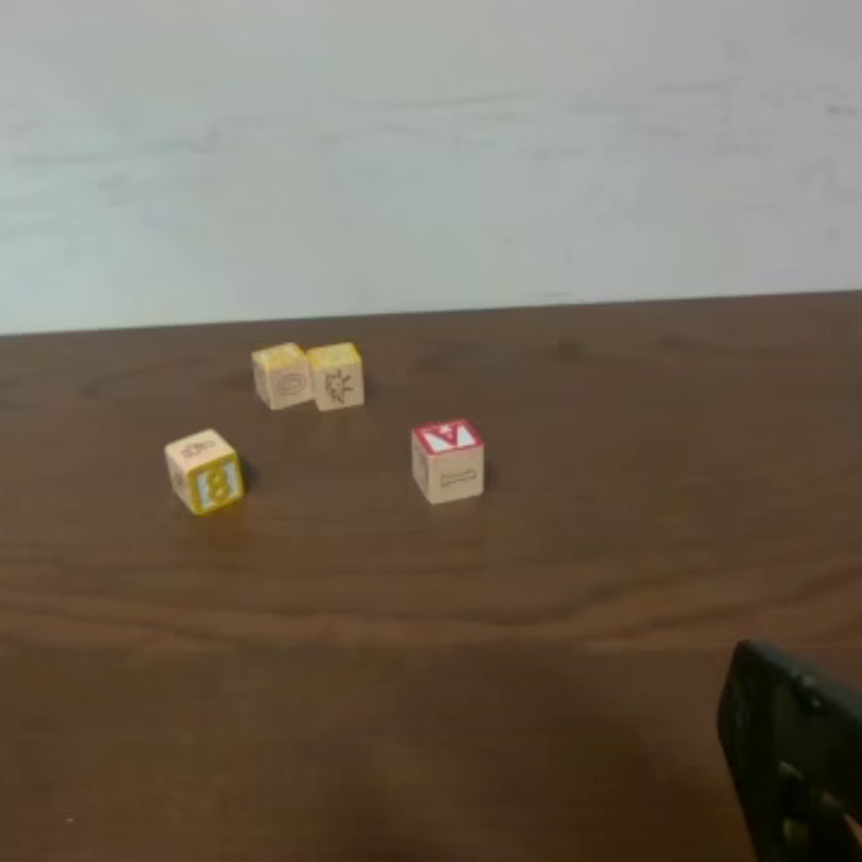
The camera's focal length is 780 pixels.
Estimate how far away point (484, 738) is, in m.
0.277
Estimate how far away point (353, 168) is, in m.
0.554
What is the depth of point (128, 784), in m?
0.276
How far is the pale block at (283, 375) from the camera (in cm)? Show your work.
True size ≈ 3.9 cm
Opposite edges: (277, 345), (289, 406)
Size in pixels = √((289 - 277)² + (406 - 345)²) = 62 px
Depth = focal length × true size / size in pixels = 780 × 3.9 / 62 = 49.1 cm
